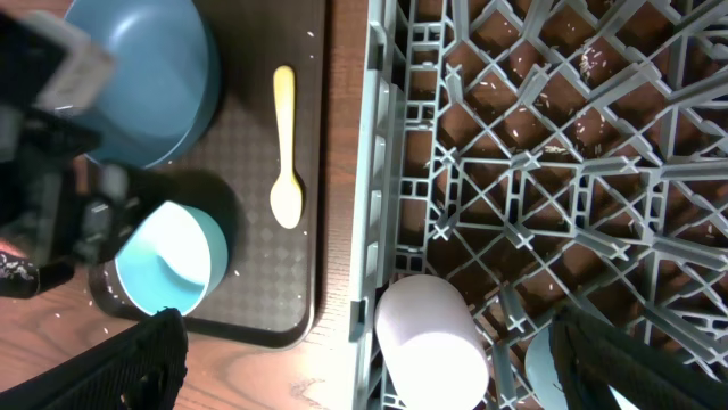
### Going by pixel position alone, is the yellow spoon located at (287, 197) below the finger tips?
no

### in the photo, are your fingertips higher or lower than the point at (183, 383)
higher

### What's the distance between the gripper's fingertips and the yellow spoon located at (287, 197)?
28.8cm

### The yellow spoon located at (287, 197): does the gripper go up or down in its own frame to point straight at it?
down

